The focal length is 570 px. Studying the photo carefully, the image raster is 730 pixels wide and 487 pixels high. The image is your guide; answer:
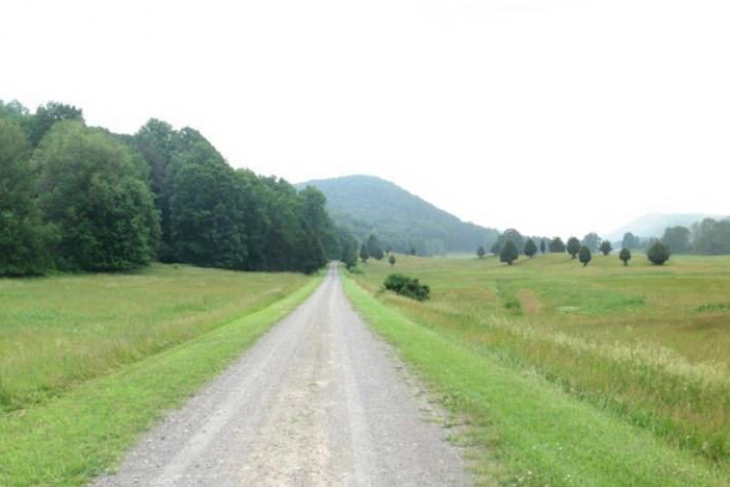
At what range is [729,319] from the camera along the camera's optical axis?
29.6m

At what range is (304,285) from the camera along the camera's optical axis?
6868 centimetres

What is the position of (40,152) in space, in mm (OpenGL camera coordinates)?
(-39471, 11029, -66590)

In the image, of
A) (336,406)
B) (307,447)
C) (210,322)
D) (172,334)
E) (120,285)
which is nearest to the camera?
(307,447)

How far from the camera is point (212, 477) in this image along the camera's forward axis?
6591 mm

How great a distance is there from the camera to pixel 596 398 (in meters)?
11.8

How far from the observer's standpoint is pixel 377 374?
44.3 ft

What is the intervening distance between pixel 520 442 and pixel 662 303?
38629 millimetres

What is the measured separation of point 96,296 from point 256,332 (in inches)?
961

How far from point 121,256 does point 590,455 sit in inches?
2669

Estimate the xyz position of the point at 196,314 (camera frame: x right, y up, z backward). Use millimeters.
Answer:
(-8981, -3787, -29670)

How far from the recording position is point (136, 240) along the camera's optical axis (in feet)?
223

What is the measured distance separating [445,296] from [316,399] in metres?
48.3

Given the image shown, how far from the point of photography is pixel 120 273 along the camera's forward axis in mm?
66229

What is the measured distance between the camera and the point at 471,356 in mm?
16638

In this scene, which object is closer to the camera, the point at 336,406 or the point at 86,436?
the point at 86,436

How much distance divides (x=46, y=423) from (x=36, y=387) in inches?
131

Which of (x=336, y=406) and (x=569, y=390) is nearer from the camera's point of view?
(x=336, y=406)

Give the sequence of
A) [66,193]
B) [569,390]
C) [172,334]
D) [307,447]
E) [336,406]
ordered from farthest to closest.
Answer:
1. [66,193]
2. [172,334]
3. [569,390]
4. [336,406]
5. [307,447]

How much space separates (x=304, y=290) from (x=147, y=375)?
146ft

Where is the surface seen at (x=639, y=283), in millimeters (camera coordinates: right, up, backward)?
(27505, -4034, -58977)

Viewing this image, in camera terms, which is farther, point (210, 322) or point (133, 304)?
point (133, 304)

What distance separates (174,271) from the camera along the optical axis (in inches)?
2920
